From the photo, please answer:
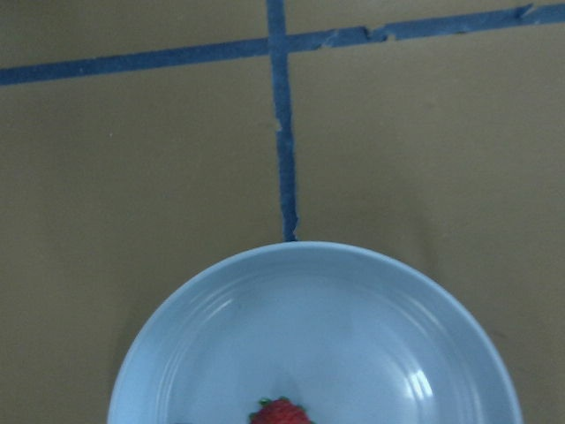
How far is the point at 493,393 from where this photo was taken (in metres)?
0.195

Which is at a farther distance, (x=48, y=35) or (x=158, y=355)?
(x=48, y=35)

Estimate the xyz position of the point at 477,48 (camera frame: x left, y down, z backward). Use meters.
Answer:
(-0.103, -0.086, -0.216)

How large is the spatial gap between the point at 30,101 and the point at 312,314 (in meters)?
0.201

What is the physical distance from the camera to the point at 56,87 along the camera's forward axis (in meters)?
0.234

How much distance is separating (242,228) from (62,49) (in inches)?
5.77

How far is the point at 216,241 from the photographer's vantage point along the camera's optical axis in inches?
8.88

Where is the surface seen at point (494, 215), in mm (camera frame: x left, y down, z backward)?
(-111, 2, -214)

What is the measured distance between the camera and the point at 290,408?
21.6 centimetres

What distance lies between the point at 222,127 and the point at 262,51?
0.047m

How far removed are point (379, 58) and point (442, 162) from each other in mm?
65

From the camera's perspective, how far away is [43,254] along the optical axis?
233 millimetres

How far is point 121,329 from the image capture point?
0.229m

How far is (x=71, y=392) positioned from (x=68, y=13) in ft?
0.709

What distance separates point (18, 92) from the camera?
236mm

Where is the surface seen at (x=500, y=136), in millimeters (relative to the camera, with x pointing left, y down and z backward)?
(-114, -39, -215)

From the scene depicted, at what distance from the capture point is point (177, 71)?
22.9 centimetres

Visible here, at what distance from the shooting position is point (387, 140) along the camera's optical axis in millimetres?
219

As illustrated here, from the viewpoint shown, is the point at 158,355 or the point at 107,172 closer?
the point at 158,355

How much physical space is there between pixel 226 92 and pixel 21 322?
176 millimetres
